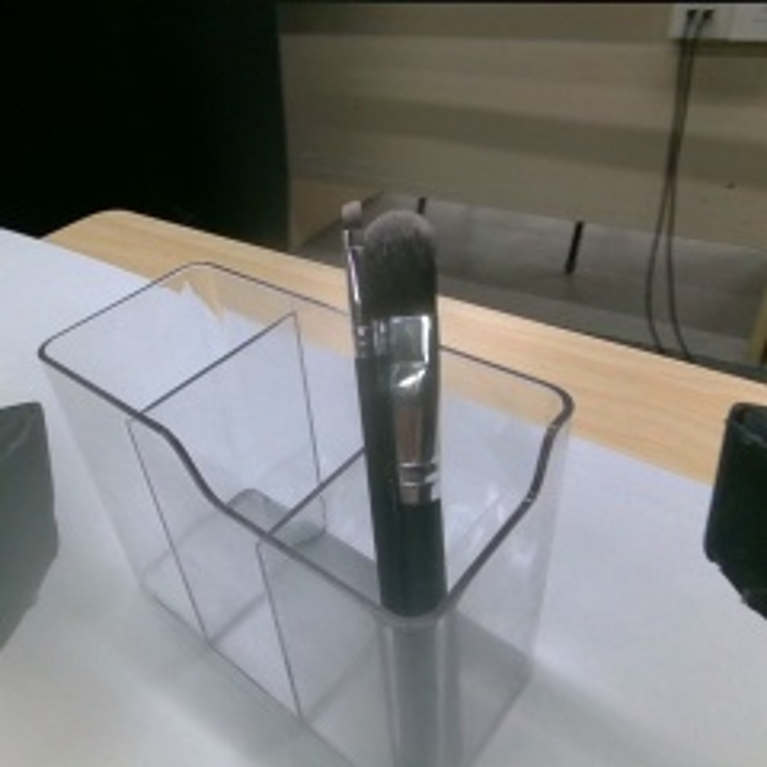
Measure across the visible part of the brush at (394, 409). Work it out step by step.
True size ≈ 1.9 cm
Opposite edges: (361, 412), (440, 406)
Size in the image = √((440 - 361)² + (412 - 406)²) = 79 px
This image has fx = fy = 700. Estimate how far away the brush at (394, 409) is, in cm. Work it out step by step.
Distance = focal length · true size / size in the image = 700 · 1.9 / 79 = 16.8 cm
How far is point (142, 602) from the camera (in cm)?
23.9
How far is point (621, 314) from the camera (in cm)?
154.8
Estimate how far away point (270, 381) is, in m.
0.202
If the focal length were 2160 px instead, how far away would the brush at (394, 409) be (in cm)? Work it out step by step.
Distance = focal length · true size / size in the image = 2160 · 1.9 / 79 = 51.9 cm
